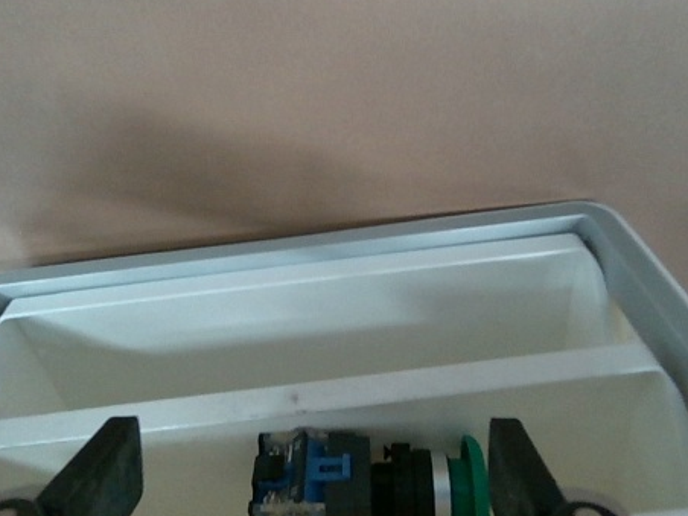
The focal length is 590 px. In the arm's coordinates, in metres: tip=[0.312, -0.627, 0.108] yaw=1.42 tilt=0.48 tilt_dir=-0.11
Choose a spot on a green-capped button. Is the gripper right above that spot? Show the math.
Green-capped button: at (370, 489)
Spot straight below the gripper: (319, 245)
Offset right in the picture ≈ 0.016 m
Offset up in the picture ≈ -0.034 m
Picture right, in the arm's axes = (cos(yaw), sin(yaw)) = (cos(1.42), sin(1.42)) = (0.150, 0.989)
Picture up, in the arm's axes = (-sin(yaw), cos(yaw)) = (-0.989, 0.150)
Move = offset right × picture right + offset up × picture up = 0.016 × (0.150, 0.989) + (-0.034) × (-0.989, 0.150) = (0.036, 0.011) m
Goal = tip + move = (0.312, -0.627) + (0.036, 0.011) = (0.348, -0.616) m
Distance to move = √(0.036² + 0.011²) = 0.038 m
Lined up (within 0.02 m)? 0.038 ≥ 0.02, so no
